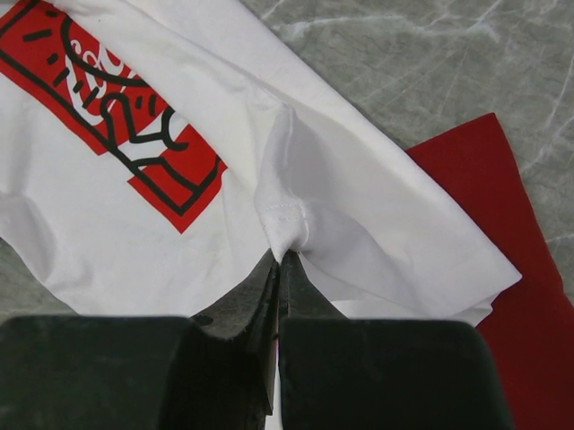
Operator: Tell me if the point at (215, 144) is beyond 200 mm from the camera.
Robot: yes
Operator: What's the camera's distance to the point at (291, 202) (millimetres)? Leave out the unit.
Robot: 174
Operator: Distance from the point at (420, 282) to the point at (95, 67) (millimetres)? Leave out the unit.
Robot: 317
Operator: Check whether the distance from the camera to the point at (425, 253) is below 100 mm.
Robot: no
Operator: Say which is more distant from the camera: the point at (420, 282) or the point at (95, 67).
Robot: point at (95, 67)
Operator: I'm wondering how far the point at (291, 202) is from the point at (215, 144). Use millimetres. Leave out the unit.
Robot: 120
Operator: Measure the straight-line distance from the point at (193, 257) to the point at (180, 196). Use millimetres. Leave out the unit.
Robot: 52
